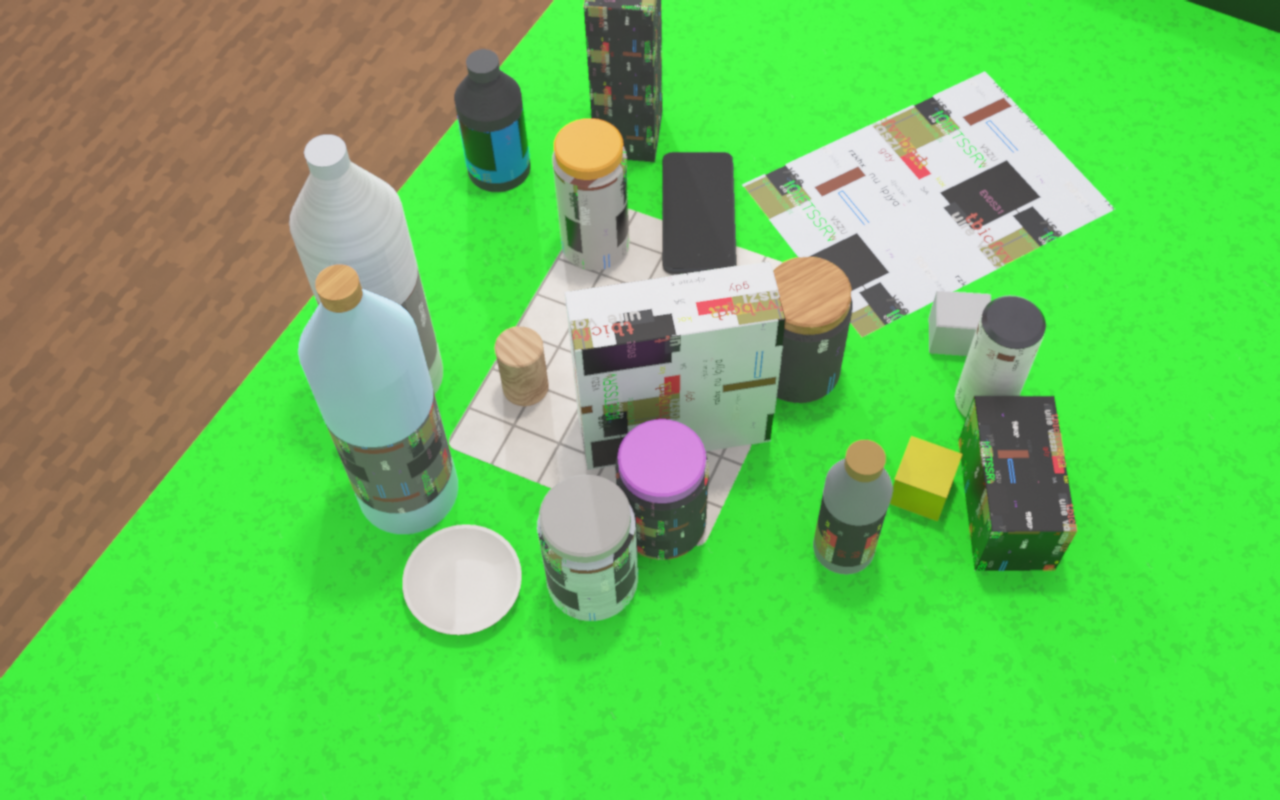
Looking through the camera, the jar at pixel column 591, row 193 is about 1.26 m away.
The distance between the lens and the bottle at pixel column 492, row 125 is 1.34 m.
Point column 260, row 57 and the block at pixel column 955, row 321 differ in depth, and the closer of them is the block at pixel column 955, row 321.
